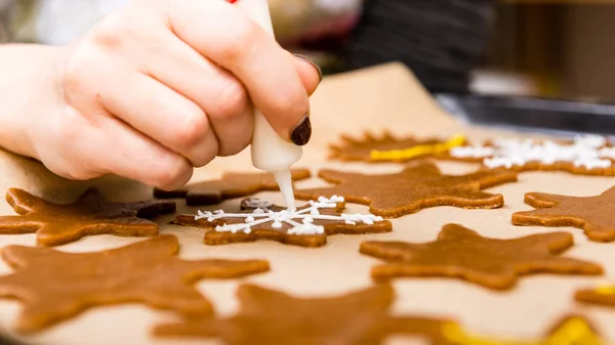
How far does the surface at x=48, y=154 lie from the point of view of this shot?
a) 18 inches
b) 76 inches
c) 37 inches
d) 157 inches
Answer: a
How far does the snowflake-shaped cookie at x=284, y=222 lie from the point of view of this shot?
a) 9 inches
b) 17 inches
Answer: b
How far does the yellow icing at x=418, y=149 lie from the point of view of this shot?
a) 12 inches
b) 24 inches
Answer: b
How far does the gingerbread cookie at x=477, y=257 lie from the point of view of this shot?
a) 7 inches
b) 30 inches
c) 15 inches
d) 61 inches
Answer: c
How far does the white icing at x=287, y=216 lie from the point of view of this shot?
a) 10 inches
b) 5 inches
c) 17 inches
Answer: c
